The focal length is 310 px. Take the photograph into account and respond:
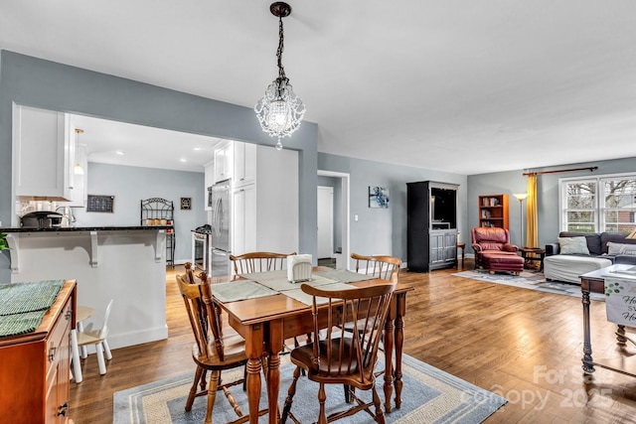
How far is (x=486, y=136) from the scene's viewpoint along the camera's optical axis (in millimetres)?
4551

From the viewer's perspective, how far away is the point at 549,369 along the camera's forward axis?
2350 millimetres

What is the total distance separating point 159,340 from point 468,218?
8.00 m

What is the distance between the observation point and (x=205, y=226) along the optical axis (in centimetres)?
662

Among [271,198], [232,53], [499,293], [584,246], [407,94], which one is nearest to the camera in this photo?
[232,53]

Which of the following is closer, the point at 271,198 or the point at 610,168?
the point at 271,198

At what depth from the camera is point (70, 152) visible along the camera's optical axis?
2.82 m

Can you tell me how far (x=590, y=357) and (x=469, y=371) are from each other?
0.92 meters

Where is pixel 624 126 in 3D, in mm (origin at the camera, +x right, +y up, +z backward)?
(4020, 1121, -4012)

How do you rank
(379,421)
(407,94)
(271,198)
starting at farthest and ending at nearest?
(271,198) > (407,94) > (379,421)

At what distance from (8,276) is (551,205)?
9.09 m

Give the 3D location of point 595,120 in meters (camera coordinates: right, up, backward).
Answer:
(3.42, 1.13, -3.77)

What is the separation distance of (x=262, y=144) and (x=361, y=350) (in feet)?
8.50

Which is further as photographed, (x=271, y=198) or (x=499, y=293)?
(x=499, y=293)

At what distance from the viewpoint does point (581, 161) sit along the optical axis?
6.49 meters

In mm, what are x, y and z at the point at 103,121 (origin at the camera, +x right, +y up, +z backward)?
(-2792, 1179, -3988)

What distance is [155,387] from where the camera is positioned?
2.10m

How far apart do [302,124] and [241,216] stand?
1509 mm

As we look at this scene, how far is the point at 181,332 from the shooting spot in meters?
3.12

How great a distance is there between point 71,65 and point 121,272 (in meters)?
1.78

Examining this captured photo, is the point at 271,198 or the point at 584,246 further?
the point at 584,246

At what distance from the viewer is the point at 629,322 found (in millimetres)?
2086

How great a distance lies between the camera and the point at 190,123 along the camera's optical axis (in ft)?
9.83
